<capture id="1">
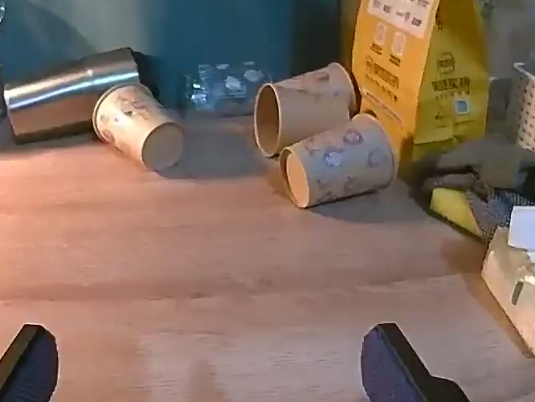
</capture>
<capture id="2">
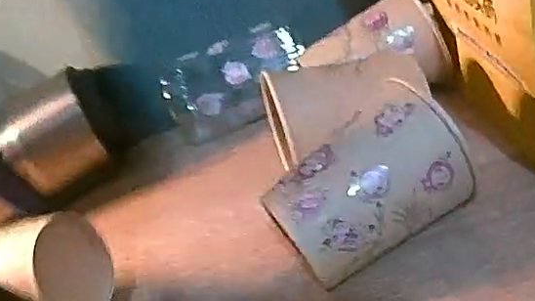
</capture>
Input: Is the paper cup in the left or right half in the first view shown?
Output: left
